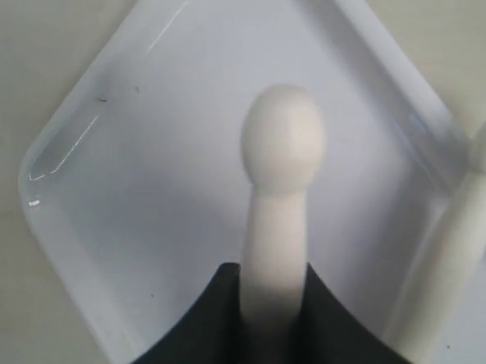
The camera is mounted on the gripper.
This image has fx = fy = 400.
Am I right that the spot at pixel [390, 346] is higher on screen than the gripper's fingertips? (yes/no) No.
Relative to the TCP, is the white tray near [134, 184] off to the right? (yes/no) no
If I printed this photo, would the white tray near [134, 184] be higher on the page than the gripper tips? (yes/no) Yes.
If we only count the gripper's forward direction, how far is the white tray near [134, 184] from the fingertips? Estimated 8.2 cm.
